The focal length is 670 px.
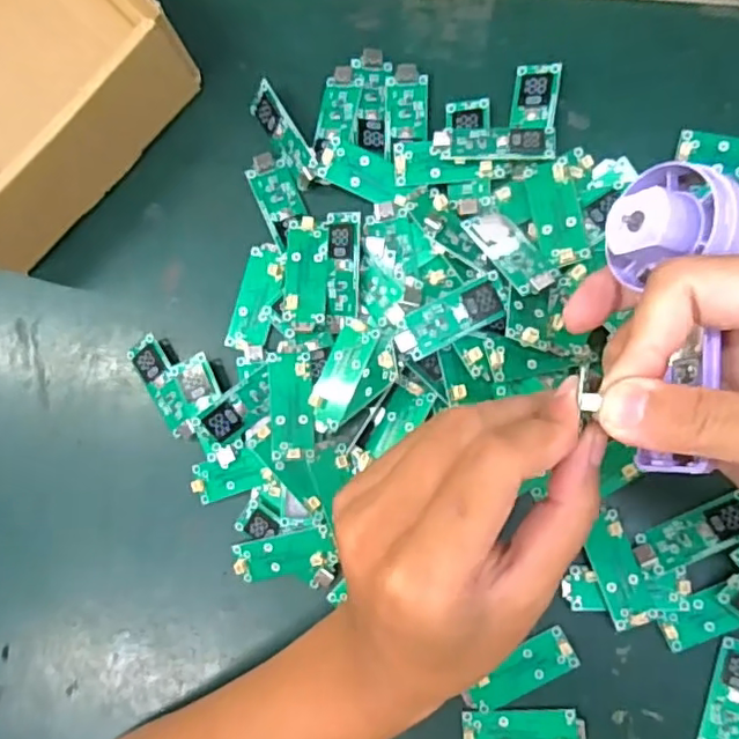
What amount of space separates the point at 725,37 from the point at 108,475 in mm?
338

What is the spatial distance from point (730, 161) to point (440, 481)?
209 millimetres

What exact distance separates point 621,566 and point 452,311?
5.08 inches

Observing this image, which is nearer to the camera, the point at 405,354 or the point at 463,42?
the point at 405,354

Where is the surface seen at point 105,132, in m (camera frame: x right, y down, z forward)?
(-0.118, -0.103, 0.310)

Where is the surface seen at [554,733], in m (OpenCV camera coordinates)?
(0.079, 0.157, 0.272)

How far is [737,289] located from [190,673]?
0.899 feet

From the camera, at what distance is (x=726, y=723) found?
0.868ft

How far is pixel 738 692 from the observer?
10.43 inches

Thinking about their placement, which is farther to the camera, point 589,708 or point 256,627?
point 256,627

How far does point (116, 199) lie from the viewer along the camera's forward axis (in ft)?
1.09

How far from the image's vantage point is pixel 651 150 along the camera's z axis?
0.991 feet

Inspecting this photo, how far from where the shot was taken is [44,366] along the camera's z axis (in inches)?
12.99

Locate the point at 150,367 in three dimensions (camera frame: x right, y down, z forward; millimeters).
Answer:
(-103, 1, 316)

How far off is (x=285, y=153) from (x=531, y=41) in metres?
0.12

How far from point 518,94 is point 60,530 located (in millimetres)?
292

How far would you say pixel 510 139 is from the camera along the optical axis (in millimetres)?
300

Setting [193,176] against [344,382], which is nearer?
[344,382]

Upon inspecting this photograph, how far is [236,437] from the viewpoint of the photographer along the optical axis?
11.95 inches

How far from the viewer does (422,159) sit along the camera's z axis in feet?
1.01

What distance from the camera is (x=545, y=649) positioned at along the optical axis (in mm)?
280
